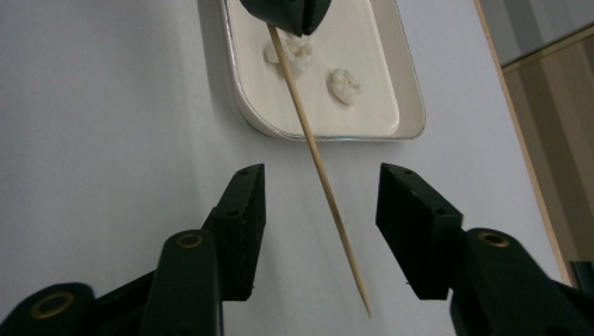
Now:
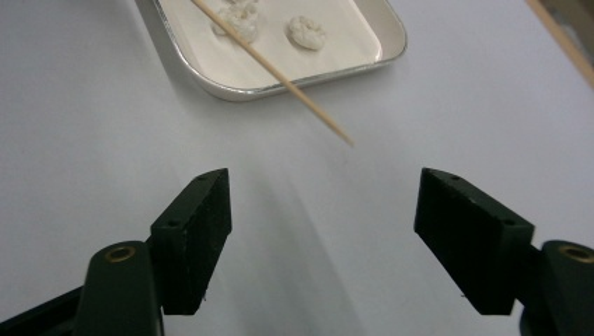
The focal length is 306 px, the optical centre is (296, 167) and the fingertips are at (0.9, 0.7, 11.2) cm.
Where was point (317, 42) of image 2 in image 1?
[352, 99]
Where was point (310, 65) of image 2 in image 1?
[339, 117]
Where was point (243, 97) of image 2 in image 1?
[274, 134]
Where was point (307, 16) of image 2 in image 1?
[350, 72]
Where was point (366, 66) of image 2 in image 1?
[386, 139]
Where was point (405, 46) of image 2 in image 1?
[422, 129]
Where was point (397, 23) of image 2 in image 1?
[420, 103]
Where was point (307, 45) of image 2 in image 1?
[343, 99]
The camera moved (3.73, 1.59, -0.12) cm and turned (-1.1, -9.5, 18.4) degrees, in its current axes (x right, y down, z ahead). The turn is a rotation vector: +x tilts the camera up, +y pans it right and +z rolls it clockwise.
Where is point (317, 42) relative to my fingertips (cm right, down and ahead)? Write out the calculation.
Same point in image 1: (352, 99)
Lens distortion: small
With the camera's turn undone = (352, 99) rotated by (1.1, 9.5, -18.4) degrees = (379, 67)
Parallax in x = 379 - 317 = 62 px
Pixels from centre = 379 - 296 = 83 px
Depth = (focal length * move right - pixels from centre * move ahead) / parallax = (306 * 3.73 - 83 * (-0.12)) / 62 = (1141.38 - (-9.96)) / 62 = 1151.34 / 62 = 18.6 cm
Right of the camera = (x - centre x) * depth / focal length = (317 - 296) * 18.6 / 306 = 1.3 cm
Down from the camera = (y - centre y) * depth / focal length = (42 - 167) * 18.6 / 306 = -7.6 cm
Offset = (right, down, depth) - fingertips = (1.3, -7.6, 18.6) - (0.9, 0.7, 11.2) = (0.4, -8.3, 7.4) cm
If I closed now, would that point be between the fingertips? no
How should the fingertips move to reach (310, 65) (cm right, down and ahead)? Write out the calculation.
Same point in image 1: (339, 117)
Lens distortion: small
With the camera's turn undone = (339, 117) rotated by (1.1, 9.5, -18.4) degrees = (372, 90)
Parallax in x = 372 - 310 = 62 px
Pixels from centre = 372 - 296 = 76 px
Depth = (focal length * move right - pixels from centre * move ahead) / parallax = (306 * 3.73 - 76 * (-0.12)) / 62 = (1141.38 - (-9.12)) / 62 = 1150.5 / 62 = 18.6 cm
Right of the camera = (x - centre x) * depth / focal length = (310 - 296) * 18.6 / 306 = 0.9 cm
Down from the camera = (y - centre y) * depth / focal length = (65 - 167) * 18.6 / 306 = -6.2 cm
Offset = (right, down, depth) - fingertips = (0.9, -6.2, 18.6) - (0.9, 0.7, 11.2) = (0.0, -6.9, 7.4) cm
If I closed now, would that point be between the fingertips? no
